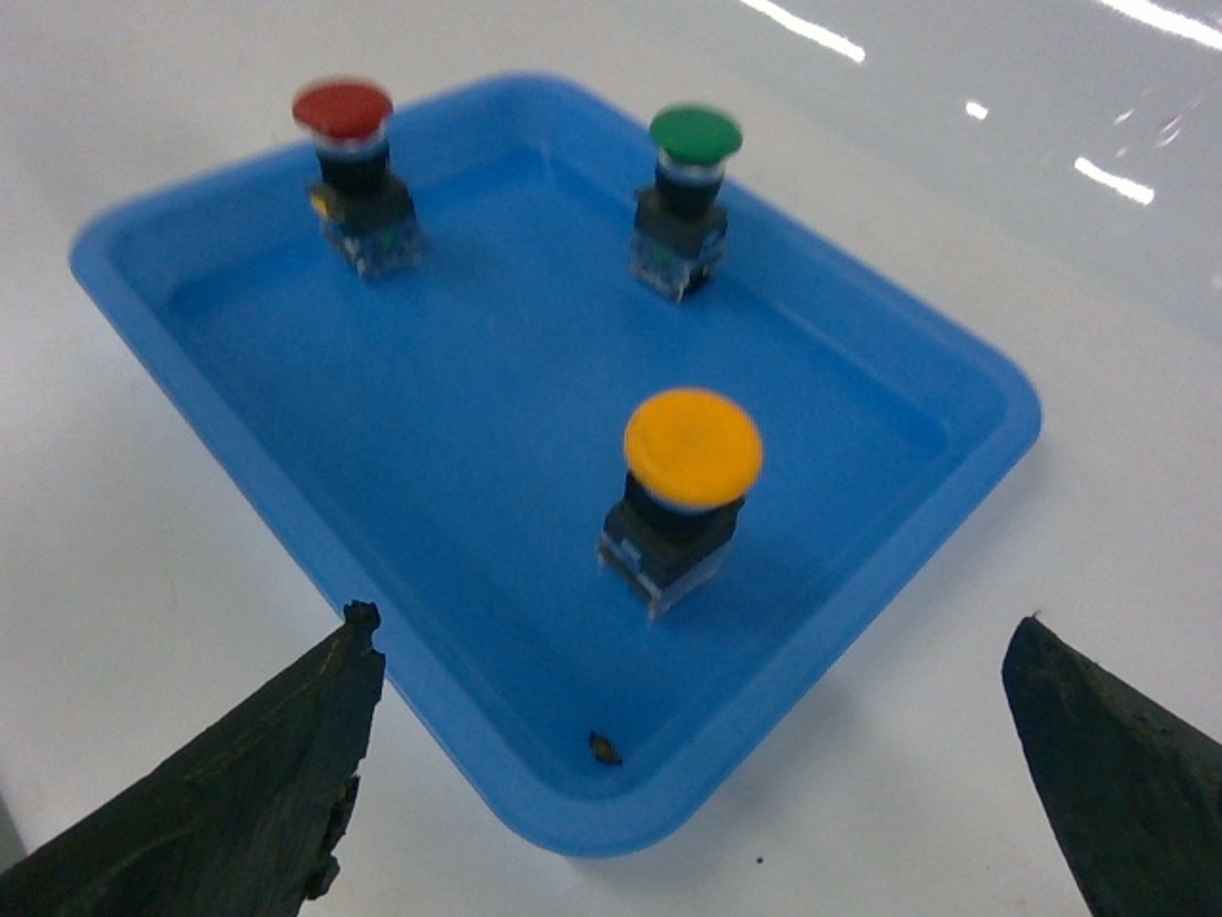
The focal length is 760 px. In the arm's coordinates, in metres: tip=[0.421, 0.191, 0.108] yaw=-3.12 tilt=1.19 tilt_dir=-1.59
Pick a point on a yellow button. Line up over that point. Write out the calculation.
Yellow button: at (694, 447)
Spot straight below the gripper: (616, 834)
Gap right in the picture ~ 0.015 m
Gap up in the picture ~ 0.087 m
Picture right, in the arm's axes = (cos(yaw), sin(yaw)) = (cos(-3.12), sin(-3.12)) = (-1.000, -0.022)
Picture up, in the arm's axes = (-sin(yaw), cos(yaw)) = (0.022, -1.000)
Move = gap right * picture right + gap up * picture up = 0.015 * (-1.000, -0.022) + 0.087 * (0.022, -1.000) = (-0.013, -0.087) m
Target = tip + move = (0.421, 0.191) + (-0.013, -0.087) = (0.408, 0.104) m
Length of the move = sqrt((-0.013)**2 + (-0.087)**2) = 0.088 m
Already lined up (within 0.02 m)? 0.088 >= 0.02, so no
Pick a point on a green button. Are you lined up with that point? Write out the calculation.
Green button: at (697, 134)
Spot straight below the gripper: (616, 834)
Gap right in the picture ~ 0.024 m
Gap up in the picture ~ 0.250 m
Picture right, in the arm's axes = (cos(yaw), sin(yaw)) = (cos(-3.12), sin(-3.12)) = (-1.000, -0.022)
Picture up, in the arm's axes = (-sin(yaw), cos(yaw)) = (0.022, -1.000)
Move = gap right * picture right + gap up * picture up = 0.024 * (-1.000, -0.022) + 0.250 * (0.022, -1.000) = (-0.019, -0.251) m
Target = tip + move = (0.421, 0.191) + (-0.019, -0.251) = (0.402, -0.060) m
Length of the move = sqrt((-0.019)**2 + (-0.251)**2) = 0.252 m
Lined up (within 0.02 m)? 0.252 >= 0.02, so no
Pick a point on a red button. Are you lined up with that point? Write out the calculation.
Red button: at (340, 109)
Spot straight below the gripper: (616, 834)
Gap right in the picture ~ -0.116 m
Gap up in the picture ~ 0.245 m
Picture right, in the arm's axes = (cos(yaw), sin(yaw)) = (cos(-3.12), sin(-3.12)) = (-1.000, -0.022)
Picture up, in the arm's axes = (-sin(yaw), cos(yaw)) = (0.022, -1.000)
Move = gap right * picture right + gap up * picture up = -0.116 * (-1.000, -0.022) + 0.245 * (0.022, -1.000) = (0.121, -0.242) m
Target = tip + move = (0.421, 0.191) + (0.121, -0.242) = (0.542, -0.051) m
Length of the move = sqrt(0.121**2 + (-0.242)**2) = 0.271 m
Lined up (within 0.02 m)? 0.271 >= 0.02, so no
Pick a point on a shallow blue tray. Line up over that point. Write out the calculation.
Shallow blue tray: at (417, 425)
Spot straight below the gripper: (616, 834)
Gap right in the picture ~ -0.078 m
Gap up in the picture ~ 0.151 m
Picture right, in the arm's axes = (cos(yaw), sin(yaw)) = (cos(-3.12), sin(-3.12)) = (-1.000, -0.022)
Picture up, in the arm's axes = (-sin(yaw), cos(yaw)) = (0.022, -1.000)
Move = gap right * picture right + gap up * picture up = -0.078 * (-1.000, -0.022) + 0.151 * (0.022, -1.000) = (0.081, -0.149) m
Target = tip + move = (0.421, 0.191) + (0.081, -0.149) = (0.502, 0.042) m
Length of the move = sqrt(0.081**2 + (-0.149)**2) = 0.170 m
Already lined up (within 0.02 m)? 0.170 >= 0.02, so no
